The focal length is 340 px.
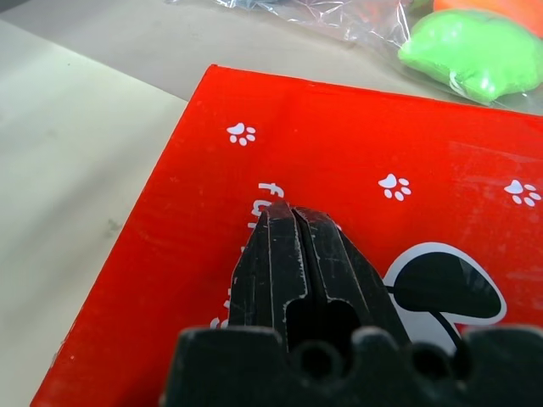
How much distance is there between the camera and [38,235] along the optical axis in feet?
0.61

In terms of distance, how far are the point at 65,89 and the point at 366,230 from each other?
0.852ft

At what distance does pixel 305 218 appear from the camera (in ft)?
0.27

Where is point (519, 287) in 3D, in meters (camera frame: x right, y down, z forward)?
(0.075, 0.026, 0.100)

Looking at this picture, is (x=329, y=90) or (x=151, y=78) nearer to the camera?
(x=329, y=90)

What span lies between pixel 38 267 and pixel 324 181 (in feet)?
0.52

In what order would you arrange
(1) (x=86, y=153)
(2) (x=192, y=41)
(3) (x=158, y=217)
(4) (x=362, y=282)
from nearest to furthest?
1. (4) (x=362, y=282)
2. (3) (x=158, y=217)
3. (1) (x=86, y=153)
4. (2) (x=192, y=41)

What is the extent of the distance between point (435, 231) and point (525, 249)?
29mm

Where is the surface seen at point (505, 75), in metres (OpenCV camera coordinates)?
(0.161, -0.087, 0.229)

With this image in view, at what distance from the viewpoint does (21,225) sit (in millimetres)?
190

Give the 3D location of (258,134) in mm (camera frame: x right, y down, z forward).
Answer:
(-4, -27, 131)

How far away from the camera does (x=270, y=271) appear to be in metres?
0.07

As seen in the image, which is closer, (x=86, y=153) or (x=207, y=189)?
(x=207, y=189)

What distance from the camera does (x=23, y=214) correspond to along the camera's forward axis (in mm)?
194

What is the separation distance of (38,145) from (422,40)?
280 millimetres

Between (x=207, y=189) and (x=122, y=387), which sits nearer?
(x=122, y=387)

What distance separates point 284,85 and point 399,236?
0.08 metres

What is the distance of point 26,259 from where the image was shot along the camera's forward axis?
17.8 cm

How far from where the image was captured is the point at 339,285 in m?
0.06

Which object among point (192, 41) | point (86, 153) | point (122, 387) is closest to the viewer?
point (122, 387)

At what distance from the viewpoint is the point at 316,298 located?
0.205ft

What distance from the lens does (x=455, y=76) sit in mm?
239

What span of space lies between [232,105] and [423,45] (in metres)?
0.18
